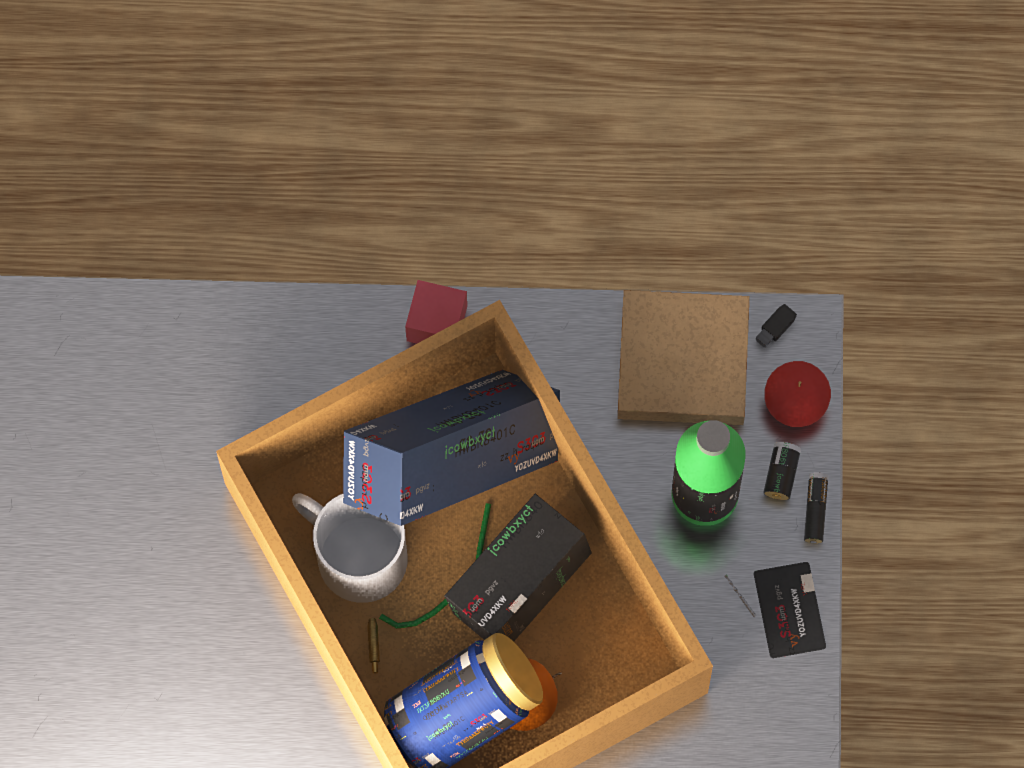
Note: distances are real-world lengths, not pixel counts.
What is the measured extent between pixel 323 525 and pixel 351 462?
0.373ft

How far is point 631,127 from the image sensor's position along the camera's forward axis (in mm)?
5092

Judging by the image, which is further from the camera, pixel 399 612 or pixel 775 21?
pixel 775 21

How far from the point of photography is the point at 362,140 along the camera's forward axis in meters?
5.089

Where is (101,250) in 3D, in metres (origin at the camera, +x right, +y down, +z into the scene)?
(-0.474, -0.154, 5.054)

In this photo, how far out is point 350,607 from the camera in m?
4.128

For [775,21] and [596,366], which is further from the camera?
[775,21]

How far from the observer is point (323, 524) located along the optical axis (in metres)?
4.088

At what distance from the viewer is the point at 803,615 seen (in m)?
4.125

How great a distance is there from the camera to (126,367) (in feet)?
13.769

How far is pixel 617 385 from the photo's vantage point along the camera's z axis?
418.9 centimetres

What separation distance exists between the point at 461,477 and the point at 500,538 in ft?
0.262

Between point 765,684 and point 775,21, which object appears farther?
point 775,21

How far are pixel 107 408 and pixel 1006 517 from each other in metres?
1.230

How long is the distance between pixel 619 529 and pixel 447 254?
3.530 ft

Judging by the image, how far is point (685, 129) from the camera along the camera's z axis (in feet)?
16.701

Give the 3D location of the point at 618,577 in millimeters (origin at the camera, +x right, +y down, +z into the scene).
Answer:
(101, 183, 4134)
